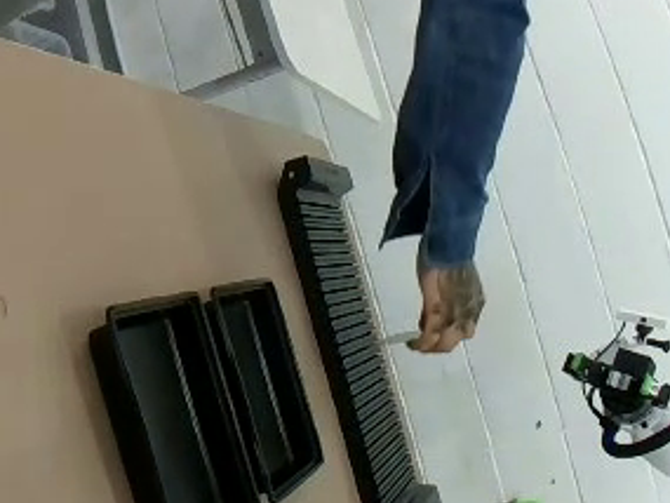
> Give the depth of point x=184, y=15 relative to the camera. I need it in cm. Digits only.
241.8
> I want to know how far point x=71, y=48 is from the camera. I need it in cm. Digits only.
228.7
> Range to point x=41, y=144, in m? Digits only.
0.561
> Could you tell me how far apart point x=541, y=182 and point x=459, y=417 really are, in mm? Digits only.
620
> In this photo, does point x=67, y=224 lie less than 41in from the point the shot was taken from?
Yep.
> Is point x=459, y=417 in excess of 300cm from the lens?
Nope.
